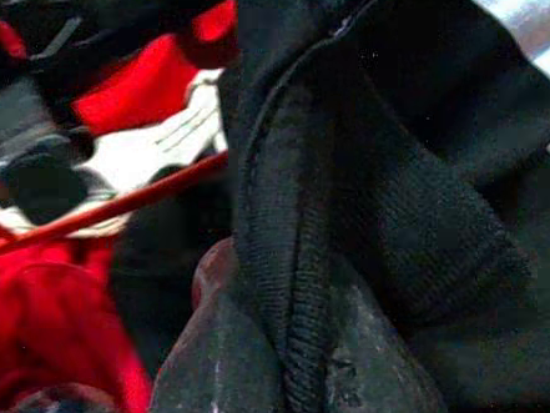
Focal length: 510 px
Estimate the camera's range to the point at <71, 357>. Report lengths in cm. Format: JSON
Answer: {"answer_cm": 18.3}
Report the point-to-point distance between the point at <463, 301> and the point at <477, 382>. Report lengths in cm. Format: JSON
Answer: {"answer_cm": 2.0}
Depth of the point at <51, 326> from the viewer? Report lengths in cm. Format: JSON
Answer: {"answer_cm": 18.8}
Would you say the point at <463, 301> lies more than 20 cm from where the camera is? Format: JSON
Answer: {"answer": false}
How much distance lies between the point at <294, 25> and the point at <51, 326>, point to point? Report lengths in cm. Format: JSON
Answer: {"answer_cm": 16.5}
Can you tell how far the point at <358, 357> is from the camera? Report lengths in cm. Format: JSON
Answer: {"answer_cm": 6.1}
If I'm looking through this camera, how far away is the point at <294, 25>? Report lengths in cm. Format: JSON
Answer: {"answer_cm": 6.9}
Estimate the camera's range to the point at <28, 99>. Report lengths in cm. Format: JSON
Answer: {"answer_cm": 10.1}
